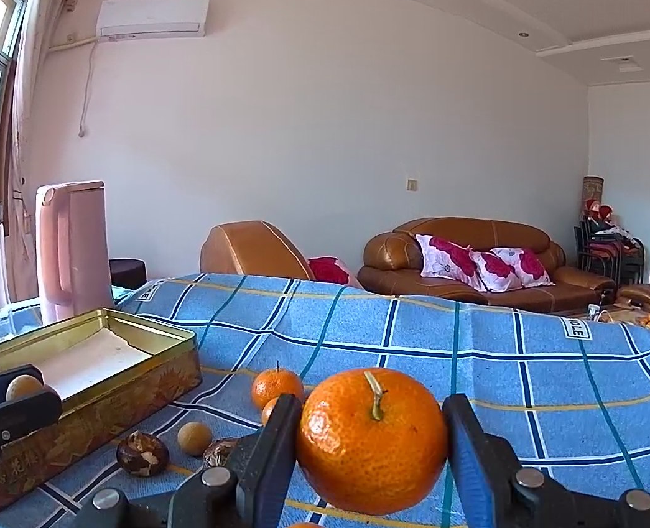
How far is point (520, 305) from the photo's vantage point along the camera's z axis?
7.543 ft

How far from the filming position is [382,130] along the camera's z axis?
2854 millimetres

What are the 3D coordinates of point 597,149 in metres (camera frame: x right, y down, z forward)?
(3.126, -1.459, 3.520)

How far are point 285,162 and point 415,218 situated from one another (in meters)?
1.158

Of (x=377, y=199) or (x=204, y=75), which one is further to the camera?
(x=377, y=199)

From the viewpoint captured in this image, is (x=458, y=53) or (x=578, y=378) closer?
(x=578, y=378)

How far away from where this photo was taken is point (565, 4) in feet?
7.318

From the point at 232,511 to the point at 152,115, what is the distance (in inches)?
107.92

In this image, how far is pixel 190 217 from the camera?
251.6 cm

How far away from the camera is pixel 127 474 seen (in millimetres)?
220

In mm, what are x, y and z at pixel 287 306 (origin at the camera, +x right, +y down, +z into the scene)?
(-50, 56, 506)

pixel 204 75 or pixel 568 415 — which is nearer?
pixel 568 415

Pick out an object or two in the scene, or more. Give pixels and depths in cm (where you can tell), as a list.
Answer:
- pale round fruit (195, 438): 25.1 cm
- blue checked tablecloth (583, 436): 24.6 cm
- dark brown water chestnut (142, 453)
- mandarin orange (372, 440): 8.6 cm
- pink kettle (71, 250): 48.1 cm

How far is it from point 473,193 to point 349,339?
10.280 ft

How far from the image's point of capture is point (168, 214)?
8.067 feet

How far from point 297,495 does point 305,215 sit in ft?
8.572

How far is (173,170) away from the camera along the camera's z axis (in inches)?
95.22

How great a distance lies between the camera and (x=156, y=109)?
2.293 metres
